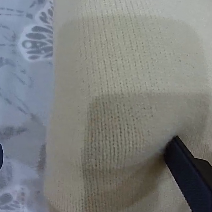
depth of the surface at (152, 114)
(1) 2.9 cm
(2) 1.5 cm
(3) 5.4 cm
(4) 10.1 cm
4
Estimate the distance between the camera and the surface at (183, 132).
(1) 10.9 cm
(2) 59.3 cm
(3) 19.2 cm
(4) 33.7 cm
1
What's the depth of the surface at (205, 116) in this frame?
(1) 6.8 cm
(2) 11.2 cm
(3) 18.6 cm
2
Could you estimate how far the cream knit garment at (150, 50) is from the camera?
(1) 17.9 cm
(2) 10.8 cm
2
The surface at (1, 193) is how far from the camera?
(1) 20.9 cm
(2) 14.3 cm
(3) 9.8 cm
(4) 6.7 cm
2
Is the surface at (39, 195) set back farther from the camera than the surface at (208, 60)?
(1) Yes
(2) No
1
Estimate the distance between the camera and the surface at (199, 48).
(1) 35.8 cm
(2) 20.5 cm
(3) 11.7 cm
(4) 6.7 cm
3
